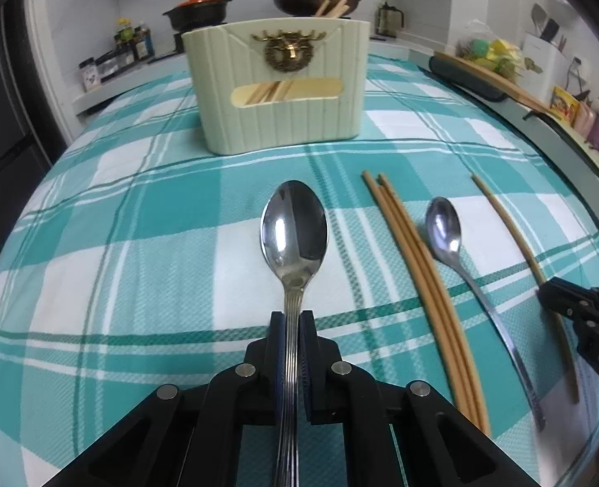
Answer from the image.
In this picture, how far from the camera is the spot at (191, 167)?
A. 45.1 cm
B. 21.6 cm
B
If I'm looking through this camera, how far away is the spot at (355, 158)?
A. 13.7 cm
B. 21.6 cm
B
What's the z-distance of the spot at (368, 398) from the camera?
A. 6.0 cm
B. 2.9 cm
A
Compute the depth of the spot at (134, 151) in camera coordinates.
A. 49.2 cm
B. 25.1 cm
B
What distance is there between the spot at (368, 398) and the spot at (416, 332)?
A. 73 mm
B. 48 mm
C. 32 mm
A
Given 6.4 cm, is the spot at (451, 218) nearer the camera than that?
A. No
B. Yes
A
